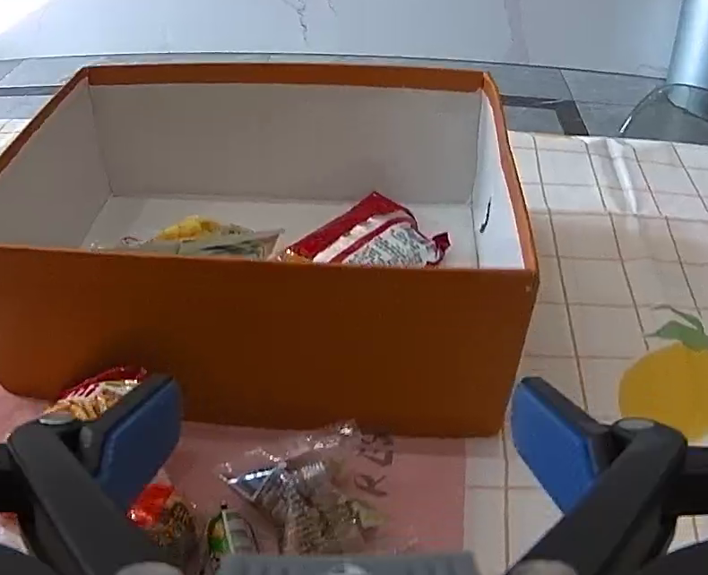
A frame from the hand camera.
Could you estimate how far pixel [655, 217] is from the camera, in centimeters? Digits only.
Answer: 49.1
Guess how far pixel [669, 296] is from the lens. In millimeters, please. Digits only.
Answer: 429
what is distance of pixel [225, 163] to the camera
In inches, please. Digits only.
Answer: 19.2
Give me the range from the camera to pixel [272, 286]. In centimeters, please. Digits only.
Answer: 28.5
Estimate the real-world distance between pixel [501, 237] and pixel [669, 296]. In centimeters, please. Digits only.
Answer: 16.0
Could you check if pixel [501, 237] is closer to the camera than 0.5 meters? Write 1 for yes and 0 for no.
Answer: 1
